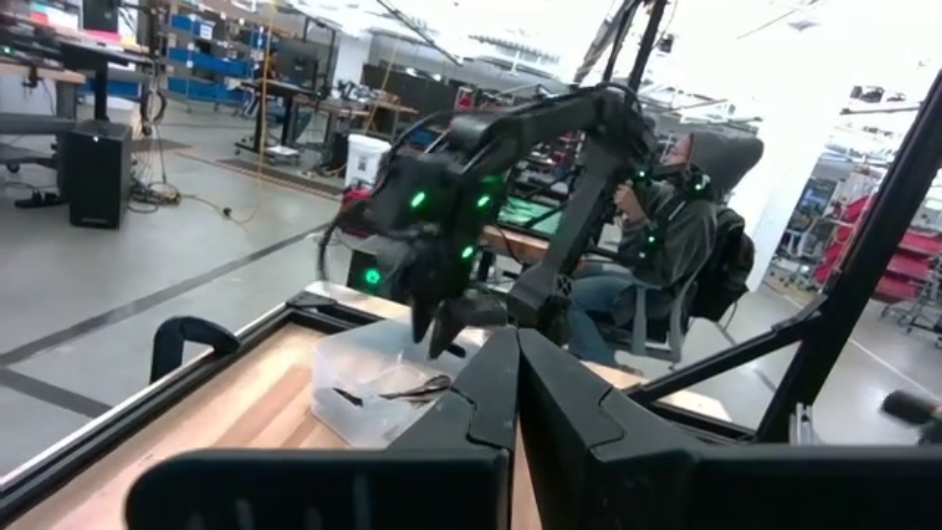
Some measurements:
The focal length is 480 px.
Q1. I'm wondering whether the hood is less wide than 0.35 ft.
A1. No.

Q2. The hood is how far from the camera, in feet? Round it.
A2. Approx. 6 ft.

